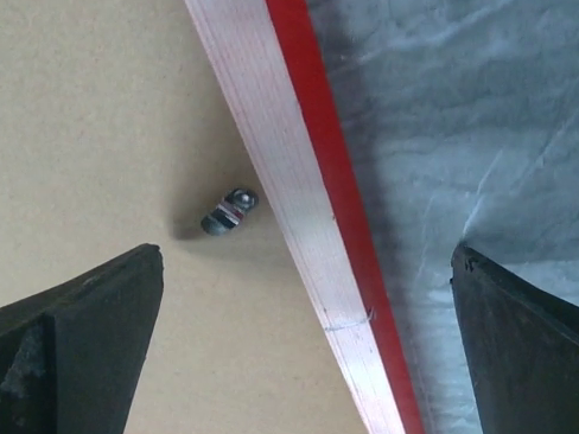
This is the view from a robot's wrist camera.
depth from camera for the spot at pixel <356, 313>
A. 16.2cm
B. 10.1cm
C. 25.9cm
A.
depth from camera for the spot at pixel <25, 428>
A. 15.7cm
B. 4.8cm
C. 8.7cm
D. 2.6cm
C.
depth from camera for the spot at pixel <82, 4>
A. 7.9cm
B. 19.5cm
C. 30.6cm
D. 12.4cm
D.
